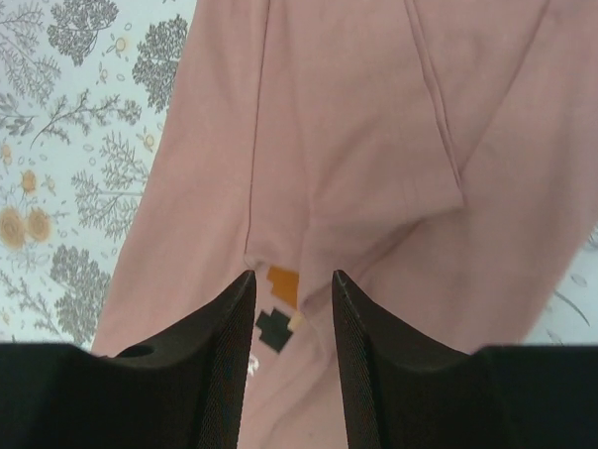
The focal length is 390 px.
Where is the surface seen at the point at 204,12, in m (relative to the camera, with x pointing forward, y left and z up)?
(0.245, 0.060, 0.134)

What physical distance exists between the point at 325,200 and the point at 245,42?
0.355ft

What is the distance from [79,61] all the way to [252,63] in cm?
15.6

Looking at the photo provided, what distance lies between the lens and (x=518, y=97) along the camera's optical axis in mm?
188

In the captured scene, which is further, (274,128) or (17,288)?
(17,288)

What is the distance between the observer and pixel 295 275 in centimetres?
24.6

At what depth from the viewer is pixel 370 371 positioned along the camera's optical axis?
6.9 cm

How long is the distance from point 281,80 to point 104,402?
0.218 meters

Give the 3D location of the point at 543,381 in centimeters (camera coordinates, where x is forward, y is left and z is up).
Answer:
(3.2, -2.0, -1.3)

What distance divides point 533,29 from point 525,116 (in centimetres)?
3.9

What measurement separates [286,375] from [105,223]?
18.5 centimetres

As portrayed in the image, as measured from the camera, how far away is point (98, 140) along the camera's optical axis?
29.9 centimetres

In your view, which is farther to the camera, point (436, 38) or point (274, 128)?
point (274, 128)

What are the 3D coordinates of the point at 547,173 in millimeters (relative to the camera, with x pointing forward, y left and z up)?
(188, -120, 24)

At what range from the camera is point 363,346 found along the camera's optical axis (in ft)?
0.257

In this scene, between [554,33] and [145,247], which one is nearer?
[554,33]

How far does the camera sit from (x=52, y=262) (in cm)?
34.0

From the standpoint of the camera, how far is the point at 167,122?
0.262 meters

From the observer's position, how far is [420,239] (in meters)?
0.214

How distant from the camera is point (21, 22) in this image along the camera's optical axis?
31.5 cm

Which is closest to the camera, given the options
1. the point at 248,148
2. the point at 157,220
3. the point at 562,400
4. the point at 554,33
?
the point at 562,400

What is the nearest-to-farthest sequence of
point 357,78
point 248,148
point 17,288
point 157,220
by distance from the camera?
point 357,78 → point 248,148 → point 157,220 → point 17,288
